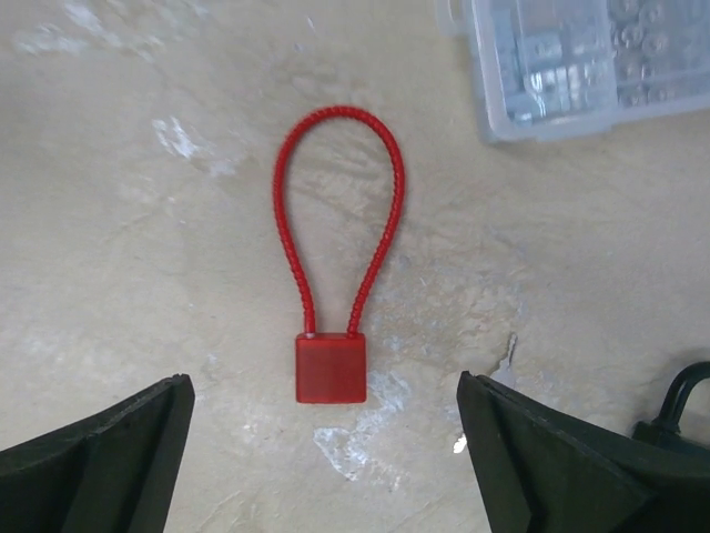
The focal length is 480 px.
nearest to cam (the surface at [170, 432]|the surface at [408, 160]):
the surface at [170, 432]
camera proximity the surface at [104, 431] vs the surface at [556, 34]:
the surface at [104, 431]
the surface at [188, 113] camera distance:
9 inches
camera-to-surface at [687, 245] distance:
10 inches
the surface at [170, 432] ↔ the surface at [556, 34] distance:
8 inches
